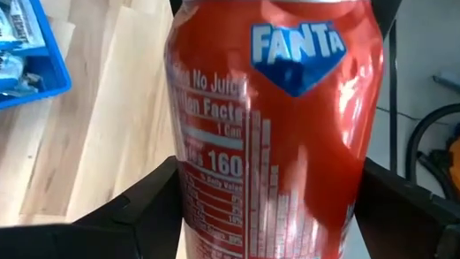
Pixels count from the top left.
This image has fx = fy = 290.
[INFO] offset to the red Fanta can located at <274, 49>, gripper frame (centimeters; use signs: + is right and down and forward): [-0.5, -4.8, -3.3]
